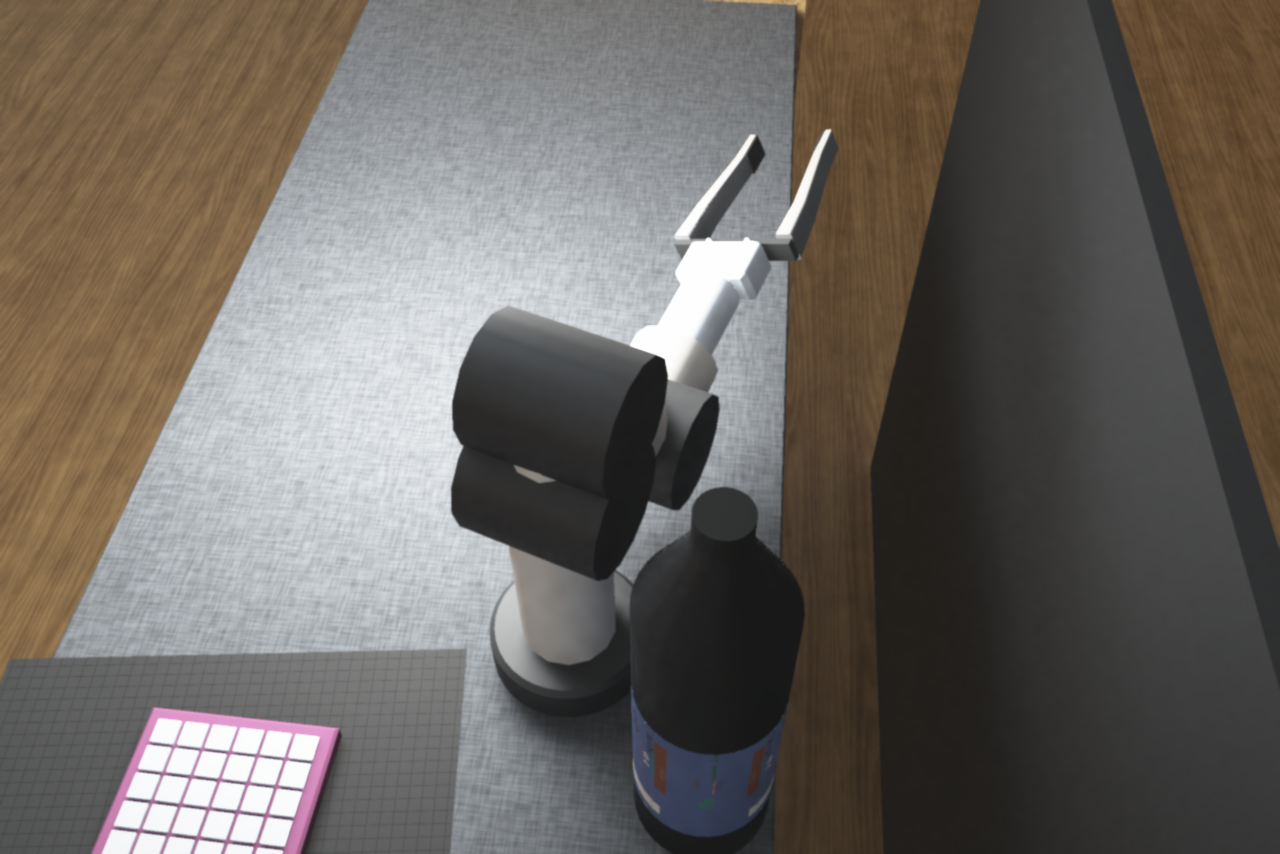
Prompt: the depth at the bottle at x=711, y=678?
(a) 205 millimeters
(b) 125 millimeters
(c) 337 millimeters
(d) 552 millimeters
Response: d

Prompt: How far is pixel x=585, y=653 from me, looking through this camera?
(a) 423 millimeters
(b) 775 millimeters
Response: b

Prompt: How far off is pixel x=794, y=593 from the bottle at x=711, y=678?
(a) 121 millimeters
(b) 243 millimeters
(c) 488 millimeters
(d) 60 millimeters
Response: d

Prompt: how far is pixel x=585, y=653 from pixel x=307, y=779 in real life
(a) 197 millimeters
(b) 42 millimeters
(c) 424 millimeters
(d) 91 millimeters
Response: a

